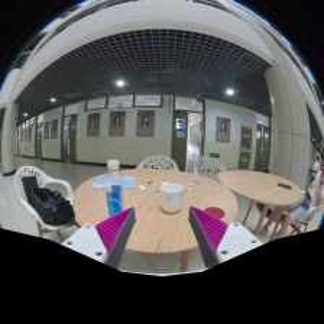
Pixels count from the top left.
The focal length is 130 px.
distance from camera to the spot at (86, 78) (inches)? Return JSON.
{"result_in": 80.8}
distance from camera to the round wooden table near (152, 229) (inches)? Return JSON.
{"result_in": 13.9}
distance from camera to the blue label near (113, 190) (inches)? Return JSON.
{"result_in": 11.8}
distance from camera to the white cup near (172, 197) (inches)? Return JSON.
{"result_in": 16.5}
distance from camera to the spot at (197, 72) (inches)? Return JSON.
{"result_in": 86.9}
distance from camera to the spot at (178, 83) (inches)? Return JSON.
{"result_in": 113.6}
